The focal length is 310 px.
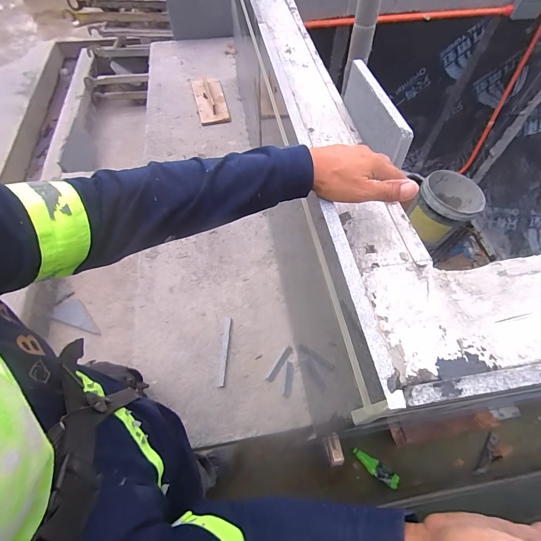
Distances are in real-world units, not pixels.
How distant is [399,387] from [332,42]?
55.16 inches

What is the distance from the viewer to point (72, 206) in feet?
1.01

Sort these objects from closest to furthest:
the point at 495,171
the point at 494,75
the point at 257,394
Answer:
1. the point at 257,394
2. the point at 494,75
3. the point at 495,171

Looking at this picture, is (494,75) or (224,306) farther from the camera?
(494,75)

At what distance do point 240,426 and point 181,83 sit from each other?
148.6cm

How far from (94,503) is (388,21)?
5.177 ft

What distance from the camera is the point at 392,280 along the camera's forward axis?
0.47 m

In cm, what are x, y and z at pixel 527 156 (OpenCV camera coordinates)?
(123.1, -54.5, 147.6)

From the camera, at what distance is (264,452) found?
119.4cm

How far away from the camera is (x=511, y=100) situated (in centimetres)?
149.2

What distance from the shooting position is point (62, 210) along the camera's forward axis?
30.2 cm

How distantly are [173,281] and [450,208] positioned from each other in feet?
4.34

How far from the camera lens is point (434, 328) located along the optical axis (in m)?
0.42

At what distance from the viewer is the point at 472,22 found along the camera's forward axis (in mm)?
1256

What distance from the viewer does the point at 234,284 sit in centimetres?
90.6

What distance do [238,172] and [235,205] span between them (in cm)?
4.2

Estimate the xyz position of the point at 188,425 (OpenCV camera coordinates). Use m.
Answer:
(-0.190, 0.360, 0.718)

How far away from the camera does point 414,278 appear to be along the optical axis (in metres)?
0.47

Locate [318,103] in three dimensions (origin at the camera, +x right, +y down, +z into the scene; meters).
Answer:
(0.110, -0.387, 0.712)

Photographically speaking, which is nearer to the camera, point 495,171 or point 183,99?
point 183,99

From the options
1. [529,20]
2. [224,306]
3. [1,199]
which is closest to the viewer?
[1,199]

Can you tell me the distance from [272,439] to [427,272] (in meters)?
1.02

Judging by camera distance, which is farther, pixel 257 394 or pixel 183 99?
pixel 183 99
